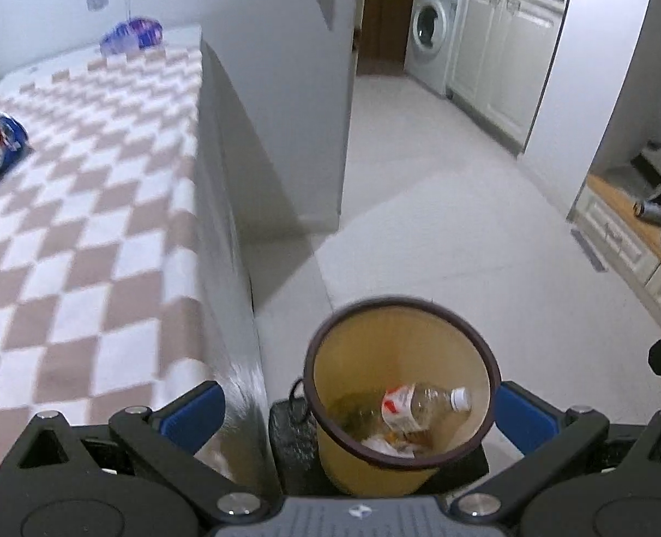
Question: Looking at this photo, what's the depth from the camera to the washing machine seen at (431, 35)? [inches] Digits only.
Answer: 95.1

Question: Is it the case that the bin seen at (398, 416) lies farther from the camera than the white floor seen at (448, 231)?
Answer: no

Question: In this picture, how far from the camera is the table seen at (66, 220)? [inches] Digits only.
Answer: 10.9

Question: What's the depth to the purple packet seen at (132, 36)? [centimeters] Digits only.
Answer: 61.1

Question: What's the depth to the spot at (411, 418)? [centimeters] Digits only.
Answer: 53.1

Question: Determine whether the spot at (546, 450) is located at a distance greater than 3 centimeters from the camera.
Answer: yes

